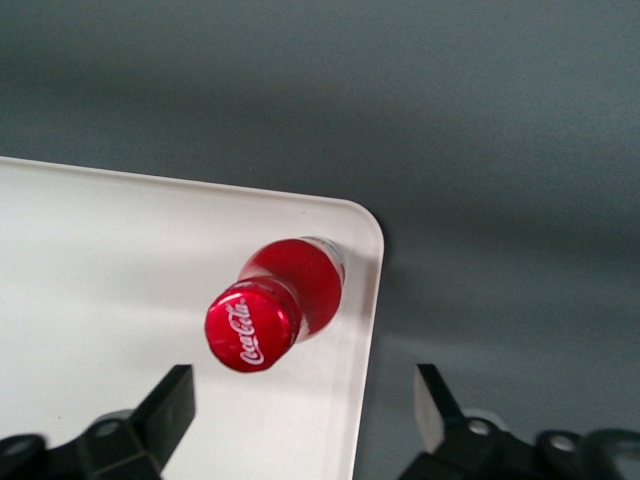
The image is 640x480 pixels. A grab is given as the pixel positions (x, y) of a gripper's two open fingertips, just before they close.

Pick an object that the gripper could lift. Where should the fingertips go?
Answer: [[218, 268], [310, 354]]

